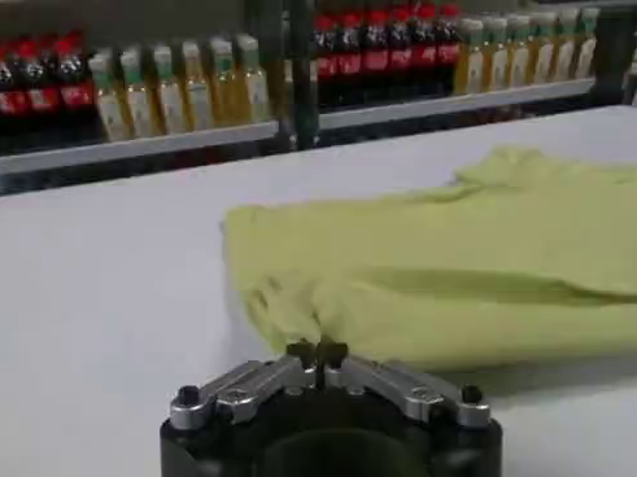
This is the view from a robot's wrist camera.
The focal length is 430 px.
What's the depth to the white desk near 43,311, in cm?
It's roughly 32.5 cm from the lens.

From the camera, how far is the folded lime yellow-green cotton T-shirt near 484,267, in cm?
The depth is 34.9 cm.

Please report the distance between the lens and the spot at pixel 118,122. In cm, please.
It's roughly 102.7 cm from the lens.

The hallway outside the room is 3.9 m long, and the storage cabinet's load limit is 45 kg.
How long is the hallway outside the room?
The hallway outside the room is 3.9 m long.

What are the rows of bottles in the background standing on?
The bottles are standing on shelves.

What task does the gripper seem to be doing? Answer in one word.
Folding

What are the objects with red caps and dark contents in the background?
They are bottles of a dark drink that looks like cola.

